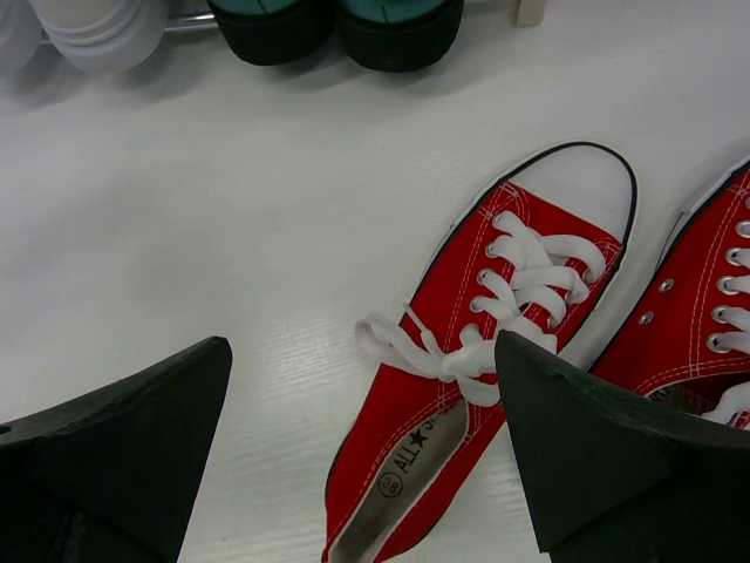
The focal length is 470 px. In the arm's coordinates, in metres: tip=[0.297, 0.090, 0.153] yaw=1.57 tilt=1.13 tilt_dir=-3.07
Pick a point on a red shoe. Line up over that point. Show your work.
Red shoe: pixel (519, 264)
Where the gripper would land: (393, 365)
Error right in the image ≈ 0.063 m
Error up in the image ≈ 0.045 m
Image right, in the arm's axes = (cos(yaw), sin(yaw)) = (cos(1.57), sin(1.57)) = (0.001, 1.000)
Image up, in the arm's axes = (-sin(yaw), cos(yaw)) = (-1.000, 0.001)
Move = error right * image right + error up * image up = 0.063 * (0.001, 1.000) + 0.045 * (-1.000, 0.001) = (-0.045, 0.063) m
New position = tip + move = (0.297, 0.090) + (-0.045, 0.063) = (0.252, 0.153) m
Distance to move = sqrt((-0.045)^2 + 0.063^2) = 0.077 m
Lined up before the move (within 0.02 m)? 0.077 >= 0.02, so no
